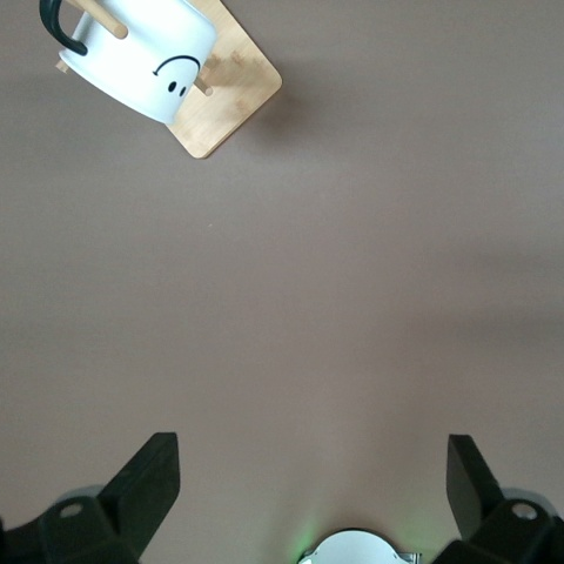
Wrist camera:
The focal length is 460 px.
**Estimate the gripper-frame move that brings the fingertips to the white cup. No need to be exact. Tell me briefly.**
5 in to the left, 8 in up and 8 in forward, gripper frame.

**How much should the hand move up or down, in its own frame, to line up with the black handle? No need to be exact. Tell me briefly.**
9 in up in the tool frame.

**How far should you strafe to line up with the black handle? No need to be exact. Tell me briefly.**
I'd say 7 in to the left.

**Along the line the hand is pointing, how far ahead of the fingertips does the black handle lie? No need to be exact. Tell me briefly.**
7 in more.

